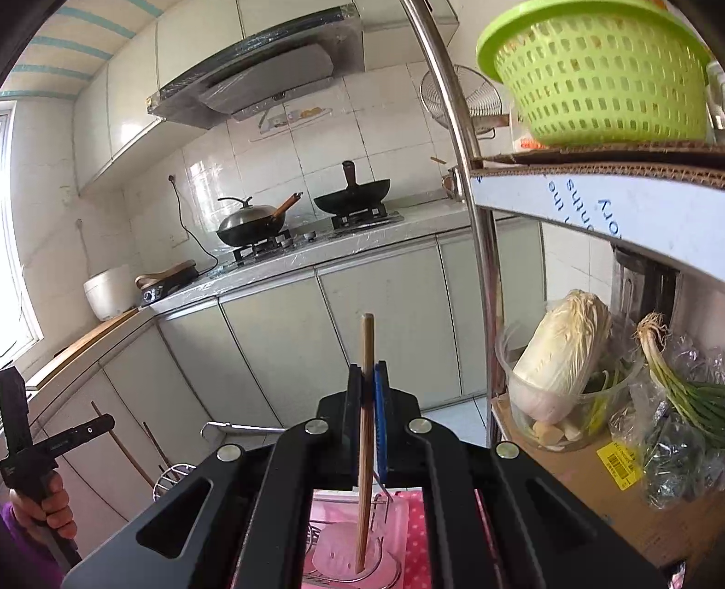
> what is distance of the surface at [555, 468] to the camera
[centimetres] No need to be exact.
Roughly 28 centimetres from the viewpoint.
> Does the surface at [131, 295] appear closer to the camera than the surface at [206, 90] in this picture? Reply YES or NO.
NO
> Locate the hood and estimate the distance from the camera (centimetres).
[268, 82], 98 centimetres
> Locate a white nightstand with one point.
I can't tell, because I don't see any white nightstand.
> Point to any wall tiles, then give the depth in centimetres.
[319, 146], 128 centimetres
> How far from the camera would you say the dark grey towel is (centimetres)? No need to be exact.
The camera can't see the dark grey towel from here.
